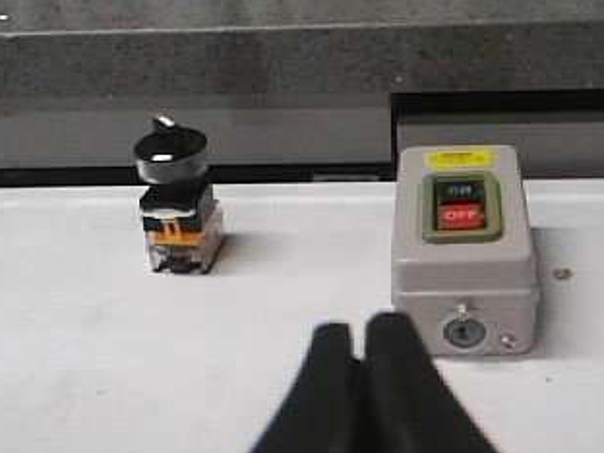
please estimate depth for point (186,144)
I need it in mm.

448

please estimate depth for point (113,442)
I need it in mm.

381

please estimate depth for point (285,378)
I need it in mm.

402

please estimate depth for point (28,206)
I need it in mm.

548

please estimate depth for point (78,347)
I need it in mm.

433

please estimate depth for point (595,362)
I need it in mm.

389

